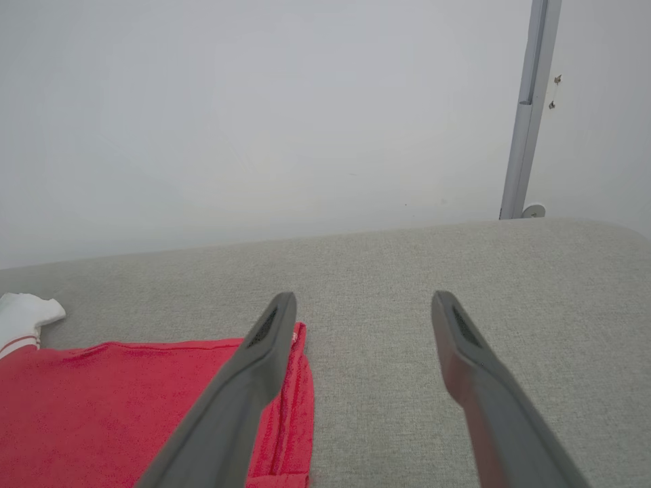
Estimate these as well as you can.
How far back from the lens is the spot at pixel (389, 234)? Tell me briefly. Approximately 415 millimeters.
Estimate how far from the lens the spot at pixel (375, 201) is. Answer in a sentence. The camera is 581 millimeters from the spot at pixel (375, 201).
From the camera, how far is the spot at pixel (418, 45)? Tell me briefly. Around 442 millimeters.
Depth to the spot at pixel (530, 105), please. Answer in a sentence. I'd say 508 millimeters.
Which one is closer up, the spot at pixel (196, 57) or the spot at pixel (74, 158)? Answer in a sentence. The closer one is the spot at pixel (196, 57).
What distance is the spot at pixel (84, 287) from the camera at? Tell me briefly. About 434 millimeters.
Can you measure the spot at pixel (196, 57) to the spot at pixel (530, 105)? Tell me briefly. approx 509 millimeters
